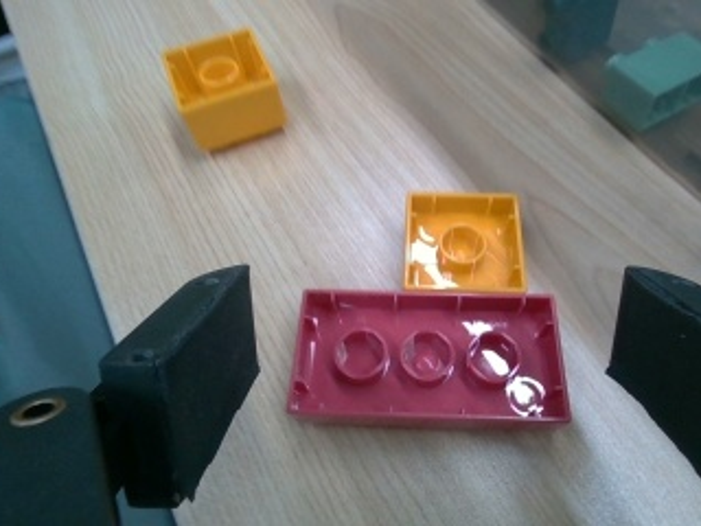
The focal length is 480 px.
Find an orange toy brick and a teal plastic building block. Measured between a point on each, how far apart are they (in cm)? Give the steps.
Orange toy brick: at (224, 82), depth ~ 15.3 cm
Teal plastic building block: at (662, 77), depth ~ 15.0 cm
Gap in the image plane ~ 14.0 cm
Depth gap = 15.3 - 15.0 = 0.3 cm
Distance = sqrt(gap in the image plane**2 + depth gap**2) = sqrt(14.0**2 + 0.3**2) = 14.0 cm
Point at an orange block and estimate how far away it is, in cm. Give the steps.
Position in the image: (463, 224)
Opposite edges: (405, 240), (521, 243)
Span in the image = sqrt((521 - 405)**2 + (243 - 240)**2) = 116 px
Real span ~ 3.2 cm
Depth = focal length * real span / span in the image = 480 * 3.2 / 116 = 13.2 cm
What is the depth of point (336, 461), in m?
0.114
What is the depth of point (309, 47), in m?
0.195
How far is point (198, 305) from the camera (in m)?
0.077
